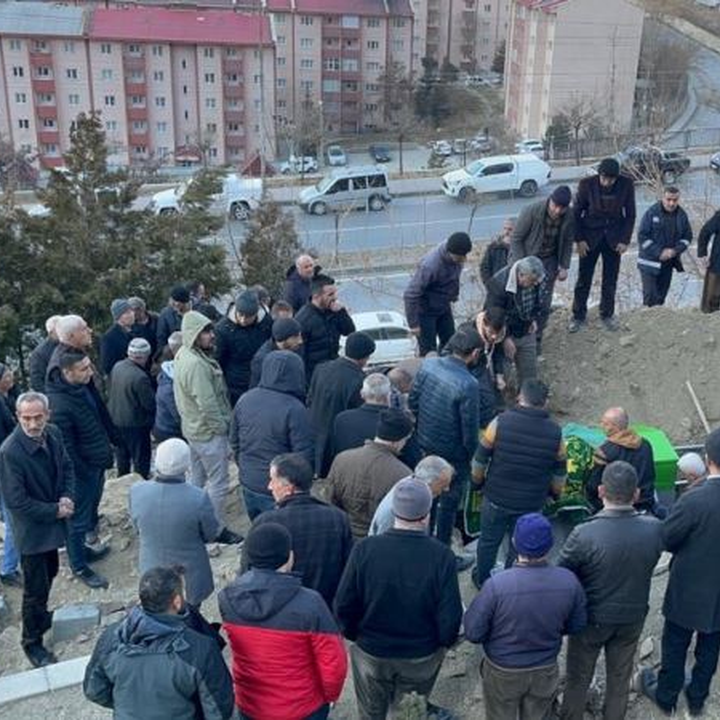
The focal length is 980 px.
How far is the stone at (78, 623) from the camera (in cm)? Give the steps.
Opposite edges: (51, 626), (101, 617)
Real span ~ 36.1 cm
Apparent span = sqrt((101 - 51)**2 + (626 - 617)**2) = 51 px
Depth = focal length * real span / apparent span = 980 * 36.1 / 51 = 693.7 cm
